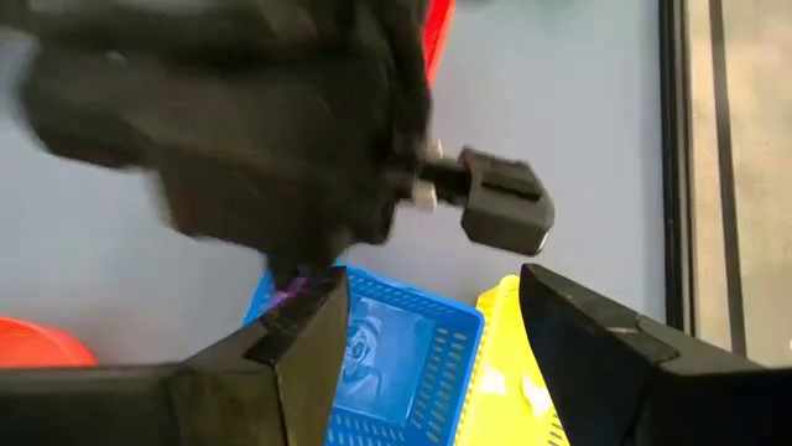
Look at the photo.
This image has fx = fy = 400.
<question>How much should the hand move up or down, in its own frame, to line up with the yellow basket seen at (510, 416)? No need to be exact.</question>
<answer>The yellow basket seen at (510, 416) is 8 inches down.</answer>
<question>Does the end effector have to travel left to line up with the yellow basket seen at (510, 416)?</question>
<answer>No</answer>
<question>I want to know the distance between the gripper fingertips and the blue basket seen at (413, 335). No need to be exact.</question>
<answer>My estimate: 9 inches.</answer>
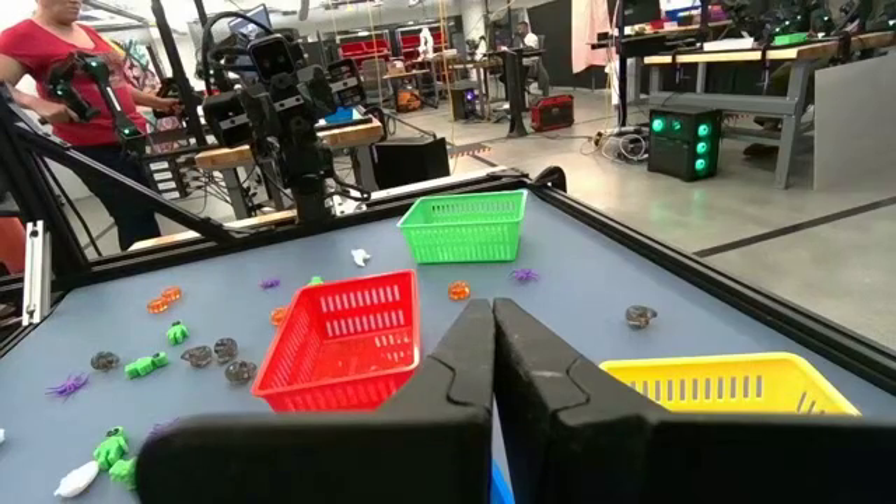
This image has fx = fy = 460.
<question>How much should the hand move up or down, in its own frame, to line up with the yellow basket seen at (770, 382)? No need to be exact.</question>
<answer>The yellow basket seen at (770, 382) is 4 inches down.</answer>
<question>Does the end effector have to travel left to line up with the yellow basket seen at (770, 382)?</question>
<answer>No</answer>
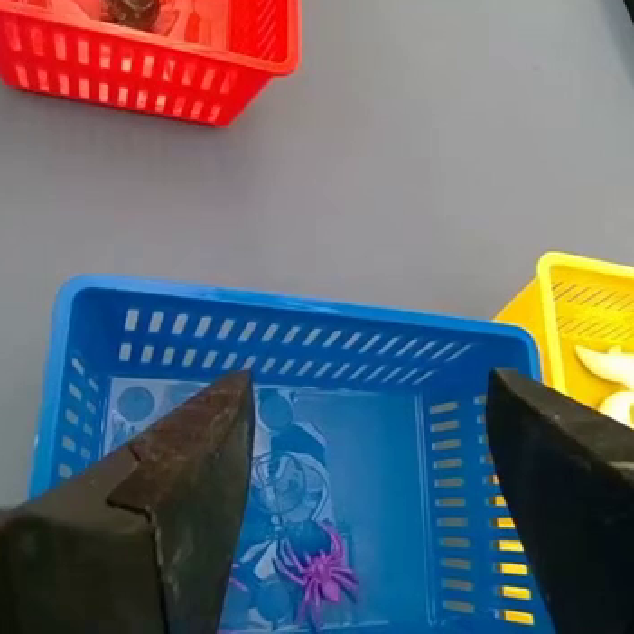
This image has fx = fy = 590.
<question>How much should the hand move up or down, in its own frame, to line up with the purple spider seen at (322, 573)? No need to be exact.</question>
<answer>The purple spider seen at (322, 573) is 4 inches down.</answer>
<question>Does the end effector have to travel left to line up with the yellow basket seen at (598, 306)?</question>
<answer>No</answer>
